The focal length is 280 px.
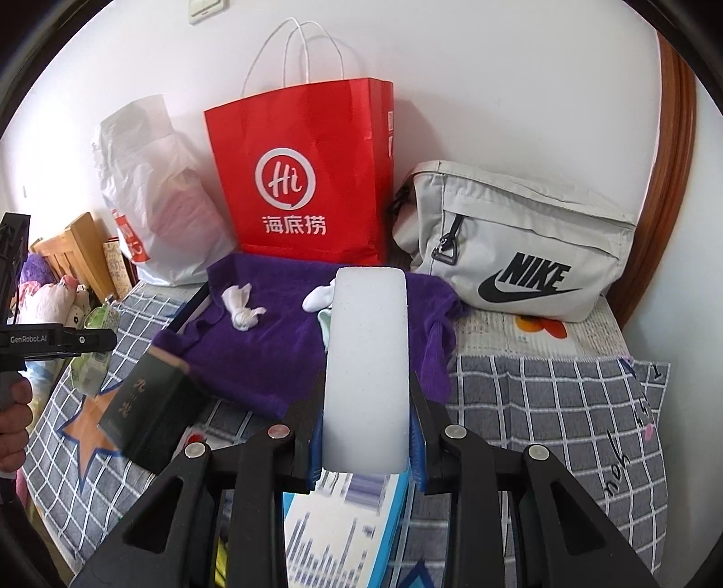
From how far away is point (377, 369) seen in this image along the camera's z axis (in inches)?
3.97

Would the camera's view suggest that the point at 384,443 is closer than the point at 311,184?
Yes

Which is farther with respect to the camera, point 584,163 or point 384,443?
point 584,163

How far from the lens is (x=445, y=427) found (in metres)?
0.082

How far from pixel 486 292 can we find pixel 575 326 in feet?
0.547

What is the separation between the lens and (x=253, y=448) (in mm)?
68

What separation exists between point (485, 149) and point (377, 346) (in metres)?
0.383

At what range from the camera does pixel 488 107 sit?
0.966 ft

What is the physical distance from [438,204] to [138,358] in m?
0.466

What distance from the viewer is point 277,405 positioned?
0.739 feet

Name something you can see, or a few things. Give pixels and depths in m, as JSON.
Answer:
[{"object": "white sponge block", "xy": [366, 367], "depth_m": 0.101}, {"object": "purple towel", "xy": [271, 348], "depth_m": 0.311}, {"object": "dark green box", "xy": [149, 407], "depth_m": 0.189}, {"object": "grey Nike bag", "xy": [519, 244], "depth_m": 0.283}, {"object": "knotted cloth", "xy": [242, 307], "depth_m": 0.342}]

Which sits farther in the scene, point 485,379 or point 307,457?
point 485,379

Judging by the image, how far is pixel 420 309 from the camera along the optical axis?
33.3cm

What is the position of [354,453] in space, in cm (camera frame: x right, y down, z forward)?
(-0.5, 5.0, 8.7)

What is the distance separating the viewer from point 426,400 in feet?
0.320

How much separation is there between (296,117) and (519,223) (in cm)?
28.1

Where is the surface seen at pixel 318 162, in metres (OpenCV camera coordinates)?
(-0.056, -0.168, 0.288)

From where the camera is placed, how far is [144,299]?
0.391 meters
